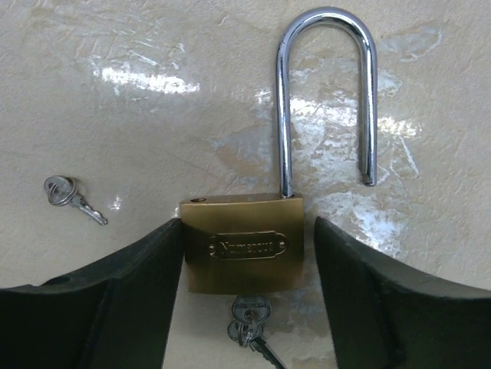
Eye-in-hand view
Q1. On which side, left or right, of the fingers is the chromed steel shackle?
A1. right

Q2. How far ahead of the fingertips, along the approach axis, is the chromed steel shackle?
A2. 61 mm

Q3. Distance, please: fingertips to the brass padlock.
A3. 11 mm

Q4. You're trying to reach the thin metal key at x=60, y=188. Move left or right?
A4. left

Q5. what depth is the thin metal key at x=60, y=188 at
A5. 149 mm

